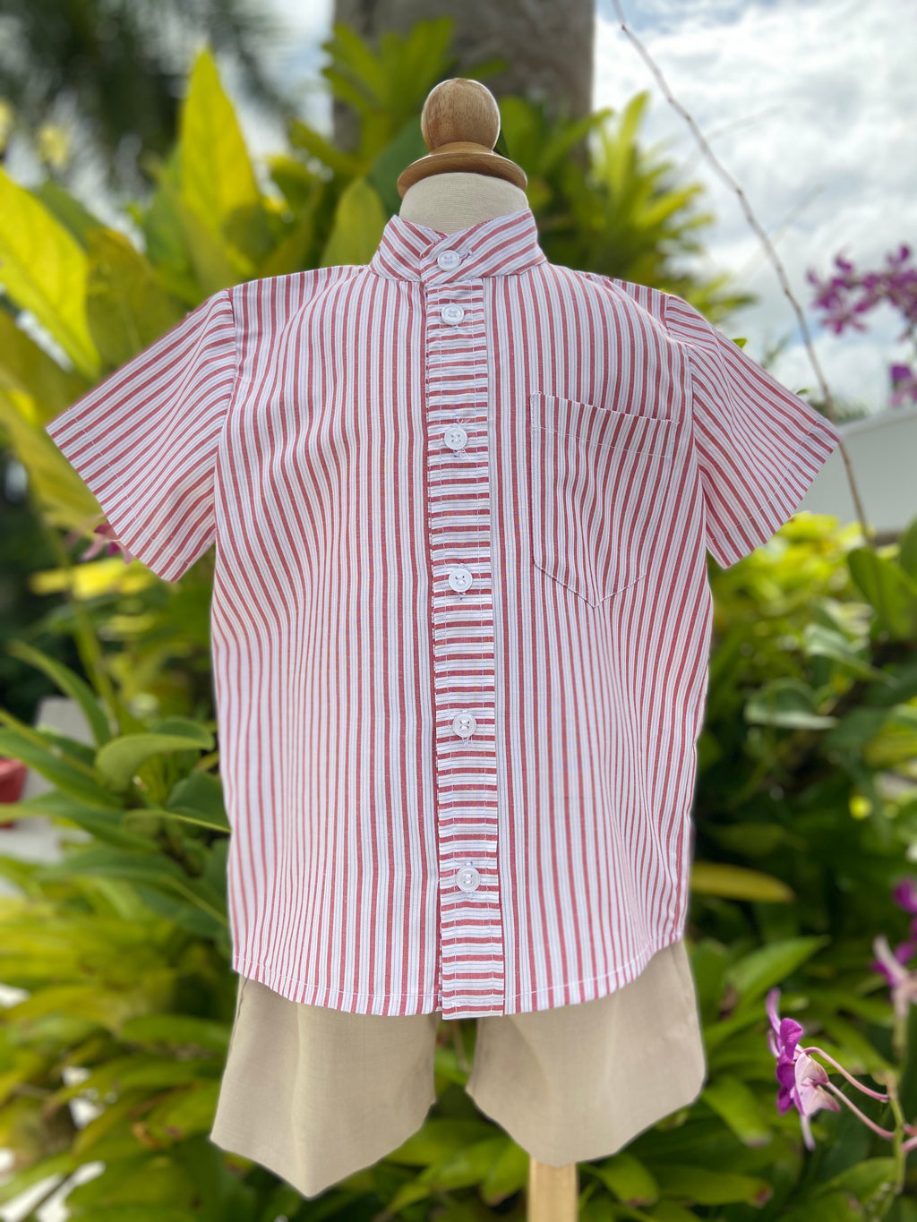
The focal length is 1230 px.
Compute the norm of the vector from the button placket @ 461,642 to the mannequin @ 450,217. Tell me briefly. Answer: Roughly 8.2 inches.
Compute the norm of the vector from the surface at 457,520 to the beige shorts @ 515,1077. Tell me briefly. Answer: Roughly 11.7 inches.
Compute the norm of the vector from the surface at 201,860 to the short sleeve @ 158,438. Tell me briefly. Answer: Roughly 11.4 inches.
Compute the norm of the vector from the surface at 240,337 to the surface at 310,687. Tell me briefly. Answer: Roughly 7.0 inches.
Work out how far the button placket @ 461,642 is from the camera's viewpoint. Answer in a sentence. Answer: It's 21.5 inches away.
